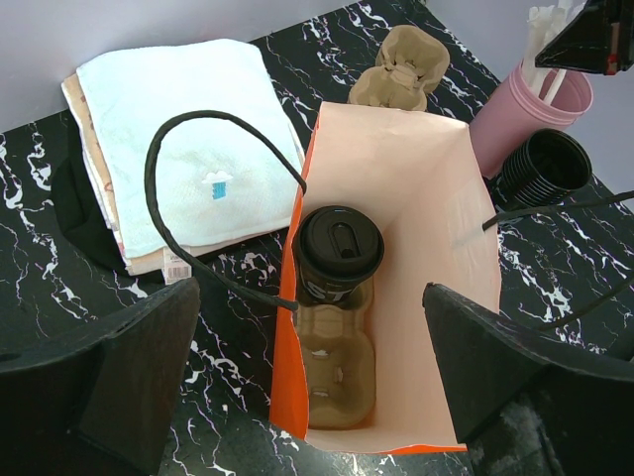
the point at (x=197, y=416) camera depth (centimeters) = 41.0
true distance the point at (x=197, y=416) to the point at (x=611, y=345) (centimeters) = 56.1
depth of the point at (x=611, y=345) (centimeters) = 54.0
the point at (x=245, y=159) camera depth (centimeters) = 49.8
